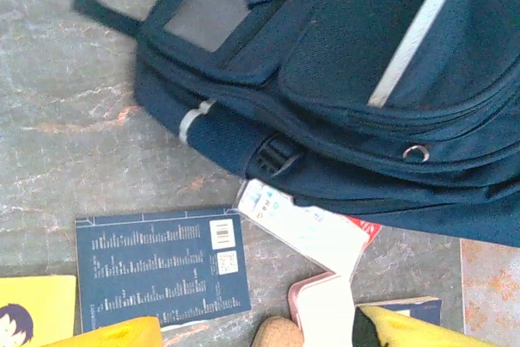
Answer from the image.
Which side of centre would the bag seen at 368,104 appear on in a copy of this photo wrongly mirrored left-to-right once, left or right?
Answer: left
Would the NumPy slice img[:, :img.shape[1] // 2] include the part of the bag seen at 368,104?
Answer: no
